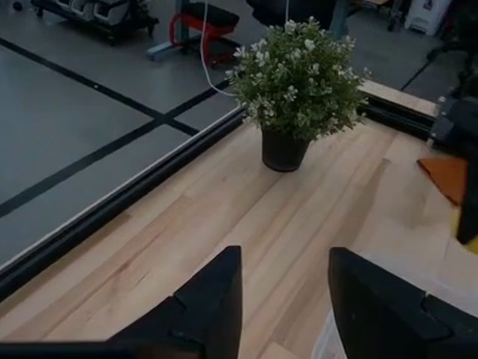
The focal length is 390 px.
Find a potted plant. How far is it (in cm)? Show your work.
Pixel: (295, 81)
Edges: (278, 27), (322, 137)
Apparent size = √((322 − 278)² + (137 − 27)²) = 118 px
Actual size ≈ 15.5 cm
Depth = focal length × actual size / apparent size = 390 × 15.5 / 118 = 51.2 cm
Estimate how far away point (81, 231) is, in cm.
46.8
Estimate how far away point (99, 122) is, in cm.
223.6
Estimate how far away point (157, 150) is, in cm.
209.3
